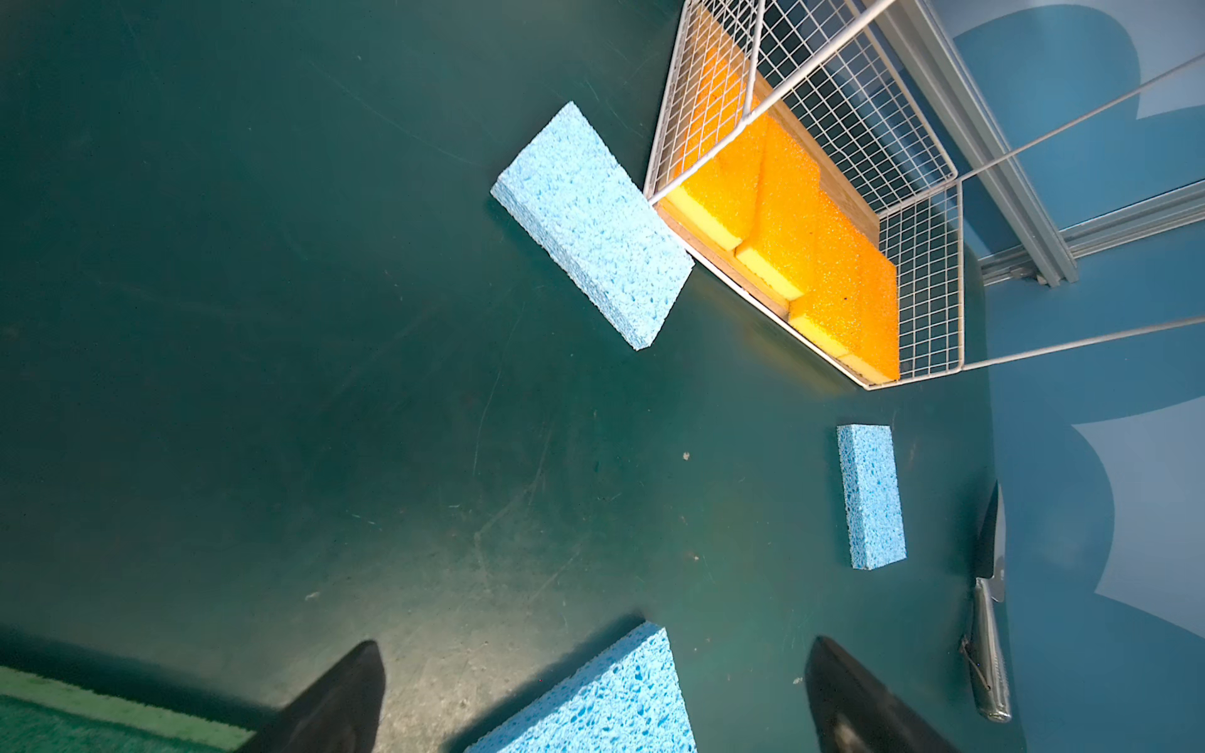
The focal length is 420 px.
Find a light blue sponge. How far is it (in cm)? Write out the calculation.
Pixel: (567, 189)
Endpoints: (528, 144), (673, 301)
Size in pixels = sqrt((673 - 528)^2 + (301 - 144)^2) = 214 px
Real size ≈ 11.5 cm
Depth = focal length * real size / size in pixels = 420 * 11.5 / 214 = 22.6 cm
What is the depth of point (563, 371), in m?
0.232
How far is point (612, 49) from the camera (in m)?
0.280
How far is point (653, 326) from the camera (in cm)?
25.3
